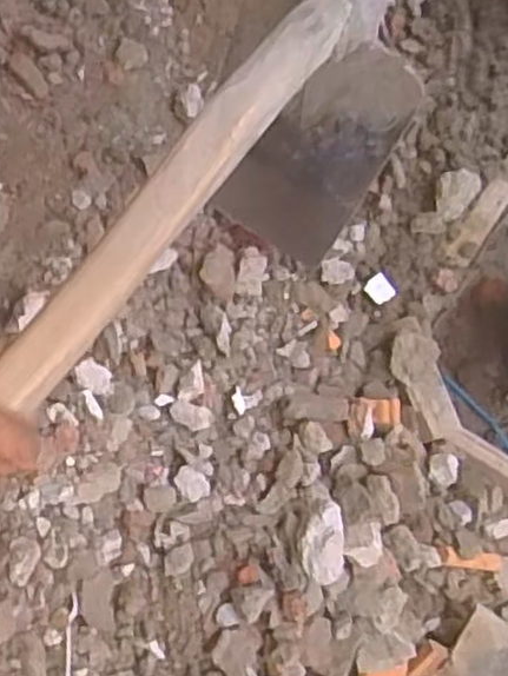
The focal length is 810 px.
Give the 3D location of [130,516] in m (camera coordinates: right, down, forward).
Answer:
(-0.131, 0.188, 0.851)

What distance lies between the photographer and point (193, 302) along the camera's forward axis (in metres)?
0.946

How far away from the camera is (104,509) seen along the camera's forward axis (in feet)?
2.771

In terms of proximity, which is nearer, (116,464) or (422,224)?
(116,464)

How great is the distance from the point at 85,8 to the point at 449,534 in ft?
2.473

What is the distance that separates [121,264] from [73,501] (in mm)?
389

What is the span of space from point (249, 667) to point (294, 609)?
0.246ft

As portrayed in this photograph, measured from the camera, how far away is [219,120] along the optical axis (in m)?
0.520

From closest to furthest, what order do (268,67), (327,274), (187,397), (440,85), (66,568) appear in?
(268,67)
(66,568)
(187,397)
(327,274)
(440,85)

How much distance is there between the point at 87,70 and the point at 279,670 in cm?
69.3

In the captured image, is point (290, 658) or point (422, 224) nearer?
point (290, 658)

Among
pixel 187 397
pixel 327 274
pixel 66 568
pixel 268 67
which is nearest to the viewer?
pixel 268 67

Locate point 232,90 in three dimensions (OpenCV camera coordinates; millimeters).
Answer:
(-14, -162, 529)

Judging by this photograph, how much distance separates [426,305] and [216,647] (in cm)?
50.2

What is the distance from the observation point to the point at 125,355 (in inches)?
35.01

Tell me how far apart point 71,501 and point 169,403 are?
0.510ft

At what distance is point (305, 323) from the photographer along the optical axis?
3.295ft

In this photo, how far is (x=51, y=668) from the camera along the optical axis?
2.578 ft

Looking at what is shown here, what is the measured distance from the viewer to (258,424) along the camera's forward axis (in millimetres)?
952

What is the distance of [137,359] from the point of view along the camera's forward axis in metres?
0.898

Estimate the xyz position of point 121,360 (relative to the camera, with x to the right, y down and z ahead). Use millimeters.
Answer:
(-145, 25, 884)

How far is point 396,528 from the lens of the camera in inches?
38.39

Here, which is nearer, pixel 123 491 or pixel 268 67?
pixel 268 67
